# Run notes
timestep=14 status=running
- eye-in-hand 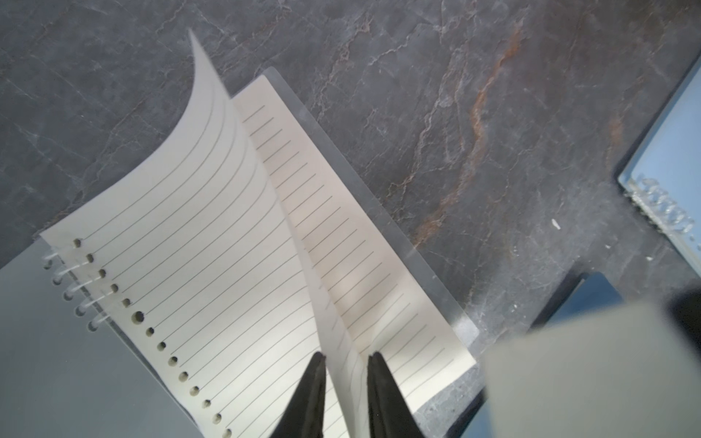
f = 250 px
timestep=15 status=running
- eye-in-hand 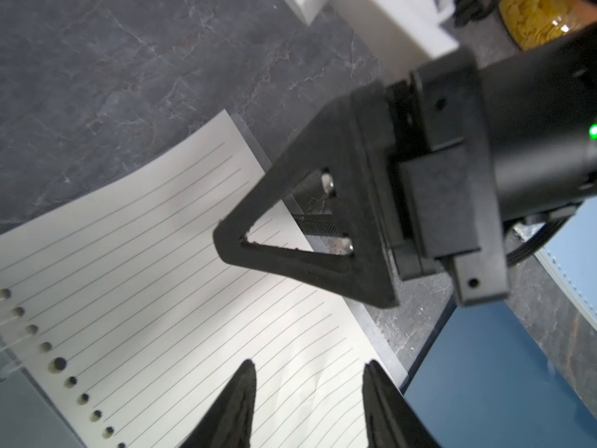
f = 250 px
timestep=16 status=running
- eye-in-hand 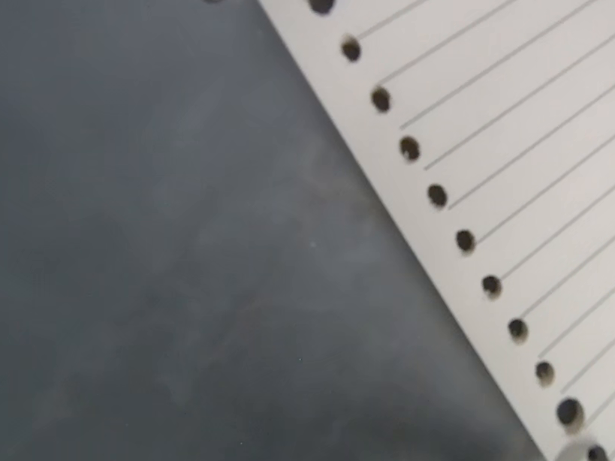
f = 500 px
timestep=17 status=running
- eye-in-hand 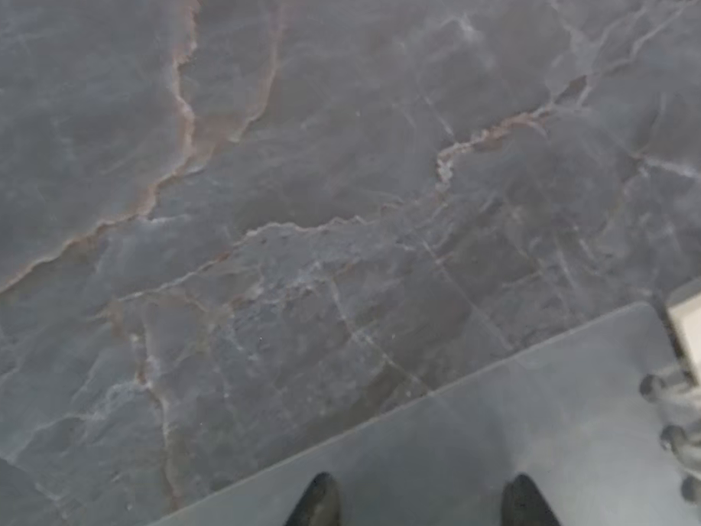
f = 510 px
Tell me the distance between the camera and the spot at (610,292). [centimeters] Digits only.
9.5
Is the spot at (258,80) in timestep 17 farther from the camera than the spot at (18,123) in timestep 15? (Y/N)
N
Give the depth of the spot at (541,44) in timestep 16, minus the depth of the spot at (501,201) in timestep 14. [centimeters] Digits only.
-7.8
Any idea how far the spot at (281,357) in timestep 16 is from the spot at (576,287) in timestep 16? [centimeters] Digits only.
6.0
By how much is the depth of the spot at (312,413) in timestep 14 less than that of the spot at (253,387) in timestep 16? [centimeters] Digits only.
3.0
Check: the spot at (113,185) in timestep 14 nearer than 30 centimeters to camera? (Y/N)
Y
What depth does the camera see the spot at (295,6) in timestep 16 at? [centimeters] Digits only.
9.5
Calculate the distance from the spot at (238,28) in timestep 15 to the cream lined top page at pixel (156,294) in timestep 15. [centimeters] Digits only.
16.9
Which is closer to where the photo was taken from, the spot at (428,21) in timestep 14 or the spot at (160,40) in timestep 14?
spot at (160,40) in timestep 14
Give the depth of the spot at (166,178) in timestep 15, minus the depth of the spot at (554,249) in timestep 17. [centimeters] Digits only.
5.3
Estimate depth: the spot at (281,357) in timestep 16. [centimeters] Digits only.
9.9
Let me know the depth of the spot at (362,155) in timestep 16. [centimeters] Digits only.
9.5
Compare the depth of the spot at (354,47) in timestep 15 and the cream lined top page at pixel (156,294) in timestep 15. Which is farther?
spot at (354,47) in timestep 15
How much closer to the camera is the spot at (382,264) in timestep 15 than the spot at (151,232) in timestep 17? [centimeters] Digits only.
2.5
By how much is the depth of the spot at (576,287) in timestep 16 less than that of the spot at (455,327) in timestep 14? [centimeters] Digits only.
6.8
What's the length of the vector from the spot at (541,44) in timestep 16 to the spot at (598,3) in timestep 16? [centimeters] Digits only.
1.6
